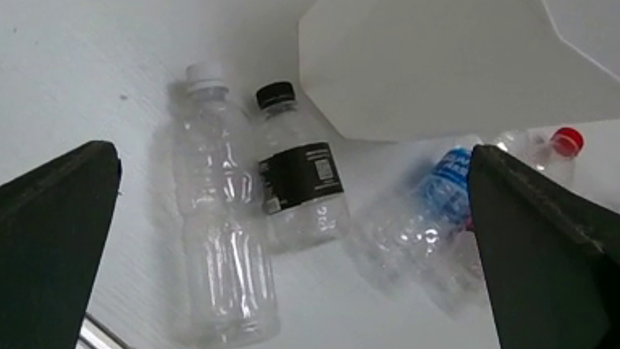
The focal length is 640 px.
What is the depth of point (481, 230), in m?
0.138
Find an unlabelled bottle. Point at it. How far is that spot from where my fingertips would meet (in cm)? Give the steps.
Where the fingertips would meet: at (289, 156), depth ≈ 14.9 cm
Unlabelled bottle: at (233, 301), depth ≈ 44.2 cm
Forward = object depth - fingertip depth = 44.2 - 14.9 = 29.3 cm
Right of the fingertips ≈ -5.0 cm
Down from the fingertips ≈ 13.4 cm
Straight-line distance = sqrt(forward^2 + right^2 + down^2) = sqrt(29.3^2 + (-5.0)^2 + 13.4^2) = 32.6 cm
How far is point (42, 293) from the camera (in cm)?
11.2
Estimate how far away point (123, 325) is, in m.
0.452
